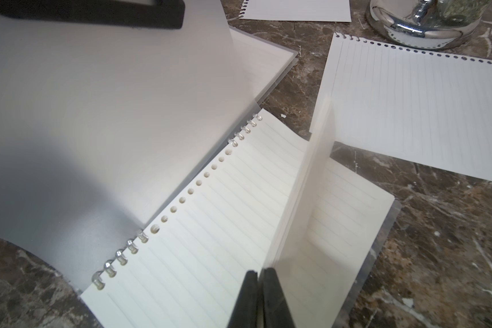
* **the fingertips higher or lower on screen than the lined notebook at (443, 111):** lower
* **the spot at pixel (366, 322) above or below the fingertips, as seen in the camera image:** below
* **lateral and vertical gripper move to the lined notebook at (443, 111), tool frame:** right: 19.8 centimeters, up: 4.9 centimeters
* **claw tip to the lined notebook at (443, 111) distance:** 25.5 centimeters
